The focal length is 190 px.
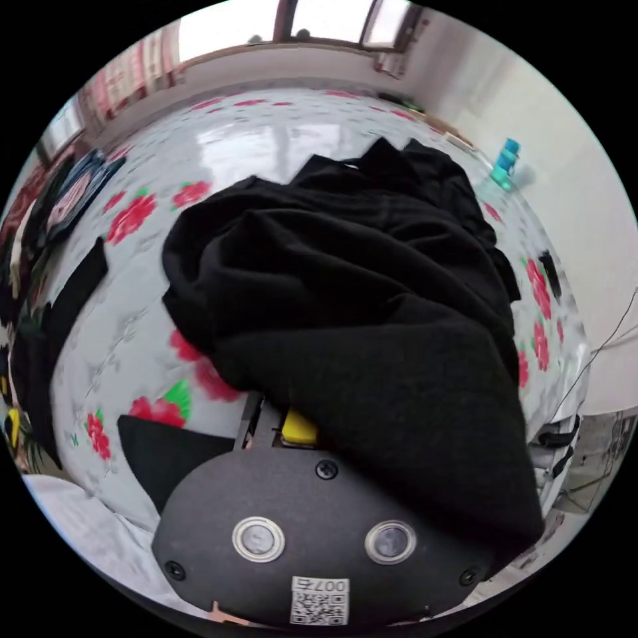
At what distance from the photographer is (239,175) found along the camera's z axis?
26.7 centimetres
